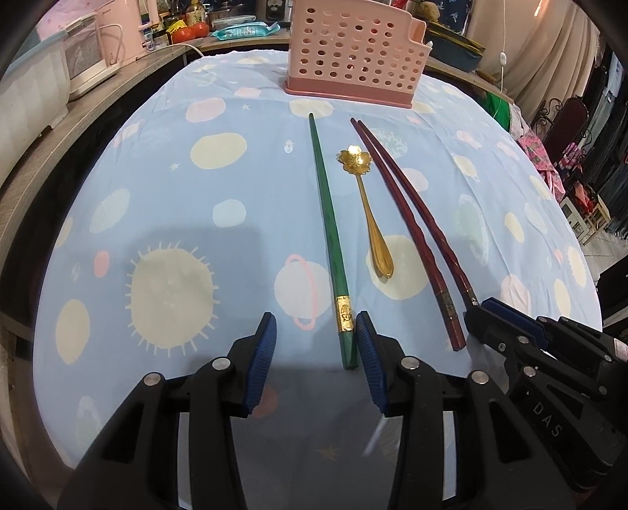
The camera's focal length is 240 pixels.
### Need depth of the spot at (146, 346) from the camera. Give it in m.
0.106 m

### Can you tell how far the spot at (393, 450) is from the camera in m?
0.092 m

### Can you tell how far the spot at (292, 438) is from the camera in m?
0.094 m

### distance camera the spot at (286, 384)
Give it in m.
0.108 m

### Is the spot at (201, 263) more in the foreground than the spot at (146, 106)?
yes

